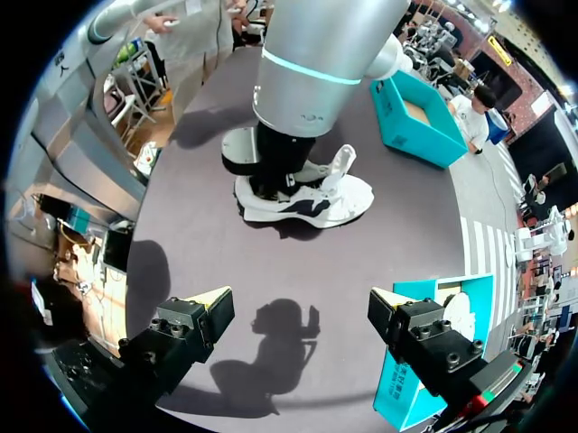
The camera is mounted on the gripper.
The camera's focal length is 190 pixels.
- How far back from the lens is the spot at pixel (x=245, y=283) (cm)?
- 35.3 cm
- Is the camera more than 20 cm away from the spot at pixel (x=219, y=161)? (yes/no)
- Yes
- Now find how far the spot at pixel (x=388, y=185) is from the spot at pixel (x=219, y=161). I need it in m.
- 0.445 m
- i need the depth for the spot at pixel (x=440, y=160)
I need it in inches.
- 20.4 in
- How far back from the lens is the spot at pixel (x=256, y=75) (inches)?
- 21.4 in
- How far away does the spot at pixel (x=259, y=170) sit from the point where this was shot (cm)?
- 24.0 cm
